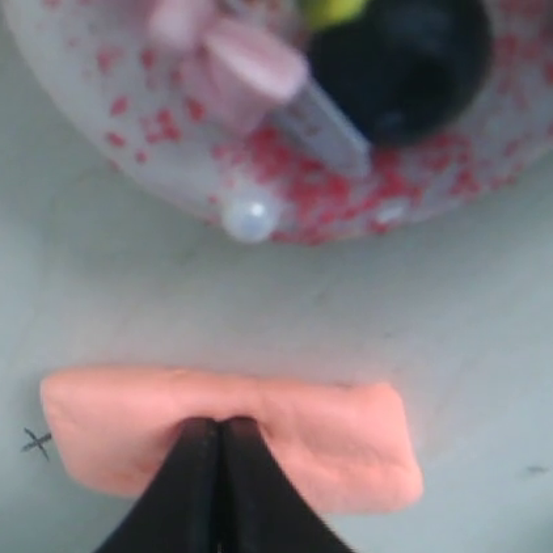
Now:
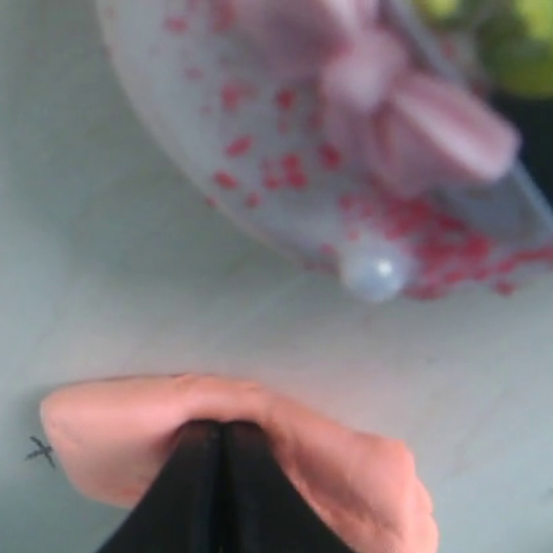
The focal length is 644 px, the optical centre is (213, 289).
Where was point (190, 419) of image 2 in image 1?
moved
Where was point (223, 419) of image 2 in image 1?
moved
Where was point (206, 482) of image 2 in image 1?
on the gripper
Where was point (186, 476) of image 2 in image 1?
on the gripper
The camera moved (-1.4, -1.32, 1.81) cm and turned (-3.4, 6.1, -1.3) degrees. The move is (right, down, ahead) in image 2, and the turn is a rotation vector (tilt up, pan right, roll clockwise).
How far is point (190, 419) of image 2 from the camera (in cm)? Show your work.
In image 1: it moved, so can't triangulate
Depth by eye: about 11.0 cm
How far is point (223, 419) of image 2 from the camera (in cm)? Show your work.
In image 1: it moved, so can't triangulate
Depth by eye: about 11.1 cm
